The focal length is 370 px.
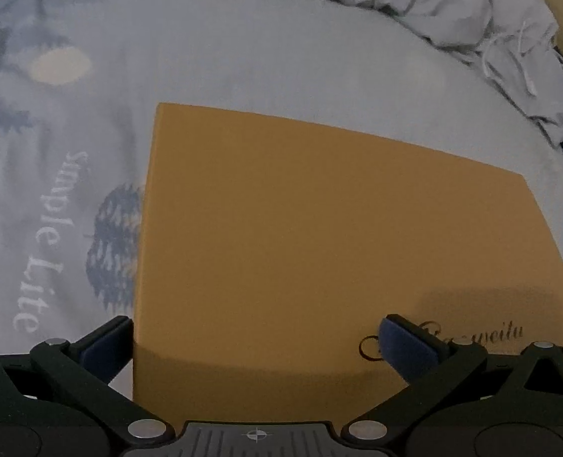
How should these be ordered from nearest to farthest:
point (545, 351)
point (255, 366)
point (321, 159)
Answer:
1. point (545, 351)
2. point (255, 366)
3. point (321, 159)

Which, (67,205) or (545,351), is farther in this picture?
(67,205)

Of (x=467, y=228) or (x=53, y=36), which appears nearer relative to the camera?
(x=467, y=228)

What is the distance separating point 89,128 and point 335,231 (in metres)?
0.28

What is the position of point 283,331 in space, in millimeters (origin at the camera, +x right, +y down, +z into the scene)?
(1, 39, 138)

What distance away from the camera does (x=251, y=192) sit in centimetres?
16.6

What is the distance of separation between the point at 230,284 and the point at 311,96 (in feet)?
1.25

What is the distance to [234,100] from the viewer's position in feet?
1.35

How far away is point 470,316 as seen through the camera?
6.71 inches

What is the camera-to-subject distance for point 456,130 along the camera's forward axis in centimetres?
55.0

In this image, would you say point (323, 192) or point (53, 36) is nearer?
point (323, 192)

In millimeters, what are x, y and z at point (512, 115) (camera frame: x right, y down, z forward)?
(526, -254, 706)

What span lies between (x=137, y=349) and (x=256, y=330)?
0.04 metres

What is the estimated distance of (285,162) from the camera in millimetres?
182

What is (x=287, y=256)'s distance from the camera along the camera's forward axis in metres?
0.15

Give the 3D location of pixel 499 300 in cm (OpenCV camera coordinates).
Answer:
(12.3, 4.0, 18.3)

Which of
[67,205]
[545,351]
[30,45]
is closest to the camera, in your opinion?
[545,351]

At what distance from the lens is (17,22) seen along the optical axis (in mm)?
393

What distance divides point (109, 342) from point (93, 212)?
0.680 feet

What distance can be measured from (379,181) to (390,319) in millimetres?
86

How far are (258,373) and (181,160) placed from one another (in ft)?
0.33

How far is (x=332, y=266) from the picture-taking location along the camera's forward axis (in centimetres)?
16.0

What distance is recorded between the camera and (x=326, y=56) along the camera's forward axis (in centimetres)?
53.6
